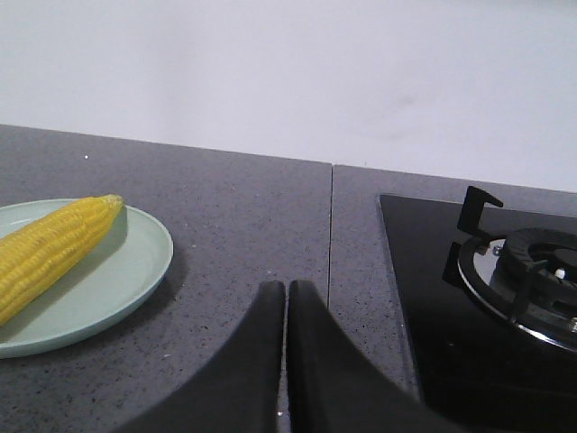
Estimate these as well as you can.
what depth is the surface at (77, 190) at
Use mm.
Estimated at 522mm.
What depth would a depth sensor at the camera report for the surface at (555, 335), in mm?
340mm, roughly.
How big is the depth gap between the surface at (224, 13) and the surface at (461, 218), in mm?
The surface at (224, 13) is farther by 92mm.
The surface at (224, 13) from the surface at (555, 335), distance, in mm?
It's about 511mm.
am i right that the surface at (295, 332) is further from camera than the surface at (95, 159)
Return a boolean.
false
